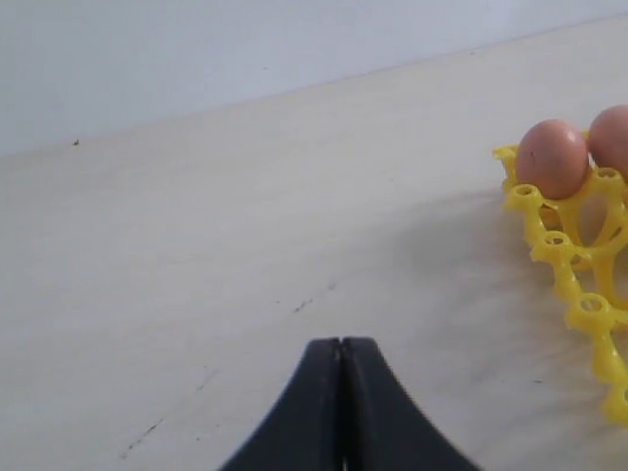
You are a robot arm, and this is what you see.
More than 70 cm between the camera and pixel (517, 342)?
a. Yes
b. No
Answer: b
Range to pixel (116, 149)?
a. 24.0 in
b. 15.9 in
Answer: a
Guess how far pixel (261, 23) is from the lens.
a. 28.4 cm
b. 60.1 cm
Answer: b
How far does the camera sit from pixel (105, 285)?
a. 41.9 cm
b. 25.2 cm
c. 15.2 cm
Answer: a
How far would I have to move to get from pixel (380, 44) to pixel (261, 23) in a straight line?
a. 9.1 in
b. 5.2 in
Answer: b
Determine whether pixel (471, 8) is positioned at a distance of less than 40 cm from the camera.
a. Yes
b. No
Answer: b
